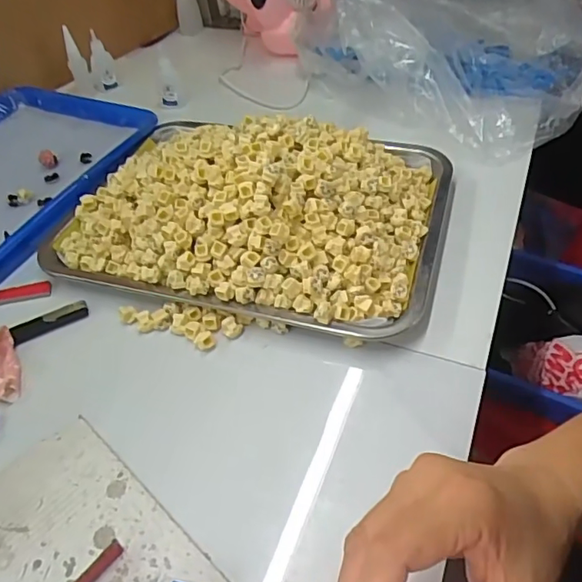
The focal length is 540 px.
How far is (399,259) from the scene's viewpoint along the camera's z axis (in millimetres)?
454

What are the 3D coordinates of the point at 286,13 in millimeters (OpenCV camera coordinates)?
(-6, -390, 747)

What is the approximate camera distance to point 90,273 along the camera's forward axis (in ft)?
1.56

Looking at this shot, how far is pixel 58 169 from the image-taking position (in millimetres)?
610

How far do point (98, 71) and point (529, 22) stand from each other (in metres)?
0.57

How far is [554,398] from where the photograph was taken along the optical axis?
0.63 m

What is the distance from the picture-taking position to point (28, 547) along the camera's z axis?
1.102ft

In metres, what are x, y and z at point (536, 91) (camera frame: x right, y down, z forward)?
(0.302, -0.246, 0.658)

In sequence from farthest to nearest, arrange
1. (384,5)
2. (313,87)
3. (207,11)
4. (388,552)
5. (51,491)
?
(207,11), (313,87), (384,5), (51,491), (388,552)

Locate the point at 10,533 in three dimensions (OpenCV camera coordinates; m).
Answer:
(-0.176, 0.152, 0.342)

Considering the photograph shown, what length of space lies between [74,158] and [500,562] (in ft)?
1.92

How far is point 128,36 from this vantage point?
868mm

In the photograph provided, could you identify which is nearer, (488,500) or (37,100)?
(488,500)

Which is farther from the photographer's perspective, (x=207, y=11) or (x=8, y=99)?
(x=207, y=11)

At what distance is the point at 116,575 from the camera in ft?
1.05

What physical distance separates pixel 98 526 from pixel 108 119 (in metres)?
0.52

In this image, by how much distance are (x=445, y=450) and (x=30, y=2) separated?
0.75 meters

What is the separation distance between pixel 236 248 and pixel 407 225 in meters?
0.15

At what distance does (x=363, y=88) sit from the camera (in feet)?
2.27

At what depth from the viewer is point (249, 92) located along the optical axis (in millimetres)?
712

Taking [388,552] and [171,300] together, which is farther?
[171,300]

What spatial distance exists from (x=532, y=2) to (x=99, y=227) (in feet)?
1.78

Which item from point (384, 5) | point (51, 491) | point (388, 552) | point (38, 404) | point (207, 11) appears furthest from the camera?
point (207, 11)
